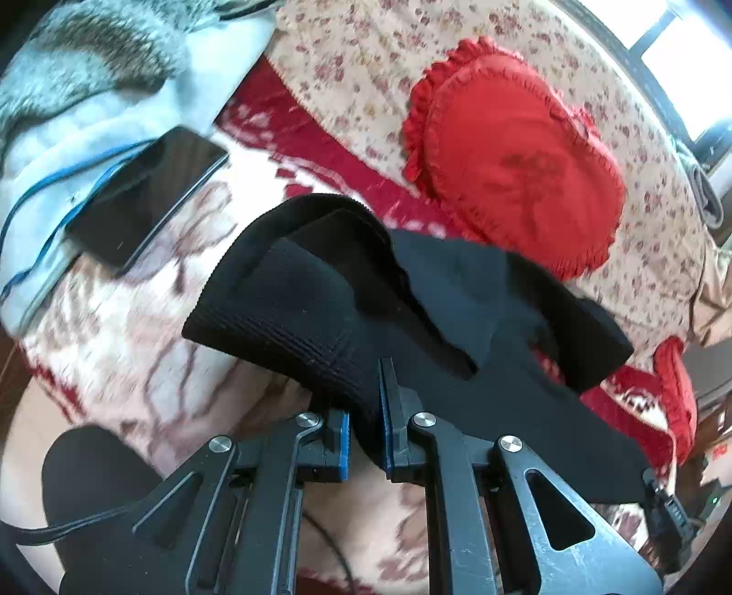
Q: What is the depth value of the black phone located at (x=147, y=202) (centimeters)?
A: Approximately 16.2cm.
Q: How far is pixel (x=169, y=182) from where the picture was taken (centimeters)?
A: The depth is 17.8cm.
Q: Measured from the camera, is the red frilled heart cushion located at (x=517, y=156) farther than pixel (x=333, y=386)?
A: yes
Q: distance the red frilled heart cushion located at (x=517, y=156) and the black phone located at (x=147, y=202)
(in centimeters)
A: Close to 42.9cm.
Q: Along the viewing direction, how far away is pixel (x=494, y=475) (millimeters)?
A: Looks like 62mm.
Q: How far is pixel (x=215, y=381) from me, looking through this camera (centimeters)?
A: 14.4cm or so.
